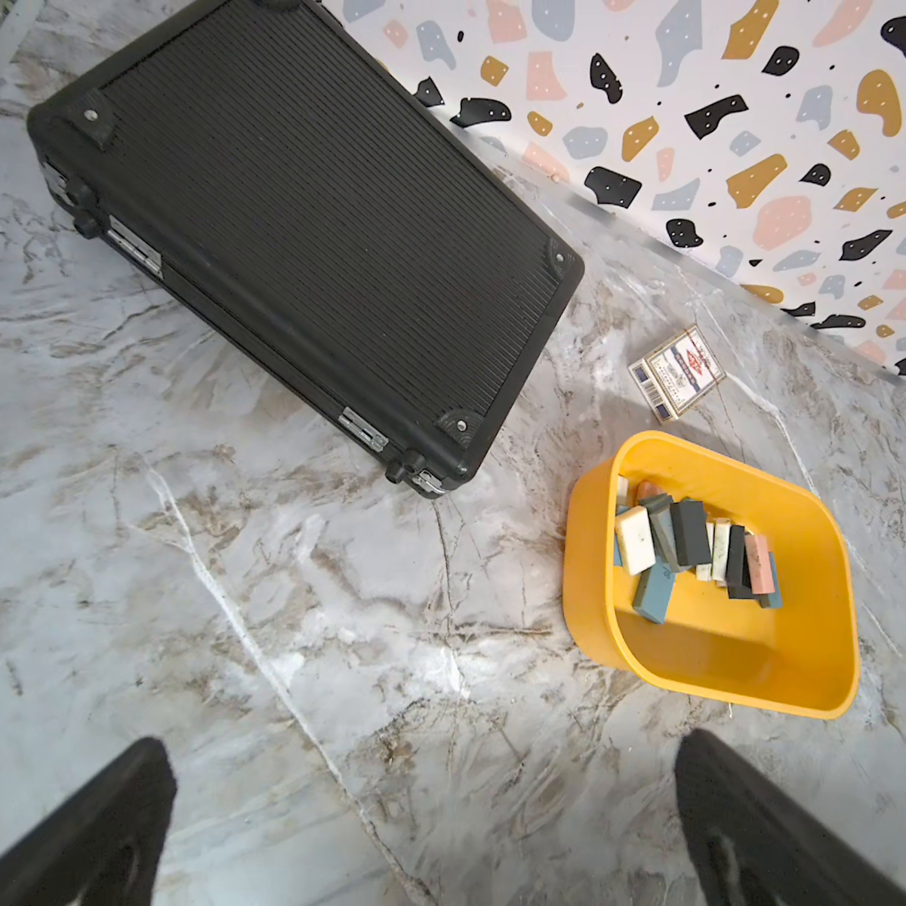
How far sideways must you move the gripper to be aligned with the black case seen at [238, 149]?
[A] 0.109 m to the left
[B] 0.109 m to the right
[A] 0.109 m to the left
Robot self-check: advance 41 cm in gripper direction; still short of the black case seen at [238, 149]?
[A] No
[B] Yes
[A] No
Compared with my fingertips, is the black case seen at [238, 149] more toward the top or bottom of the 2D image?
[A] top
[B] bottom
[A] top
